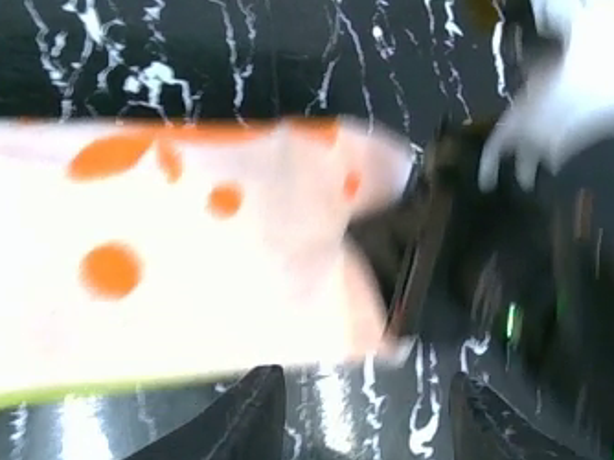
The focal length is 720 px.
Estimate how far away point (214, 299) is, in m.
0.345
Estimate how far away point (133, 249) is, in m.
0.322
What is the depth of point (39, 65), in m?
0.319
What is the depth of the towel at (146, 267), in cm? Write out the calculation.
Actual size ≈ 12.0 cm
Edge pixels: (138, 124), (153, 383)
Size in the image = √((153 − 138)² + (383 − 124)²) = 259 px
Depth = focal length × actual size / size in the image = 720 × 12.0 / 259 = 33.4 cm
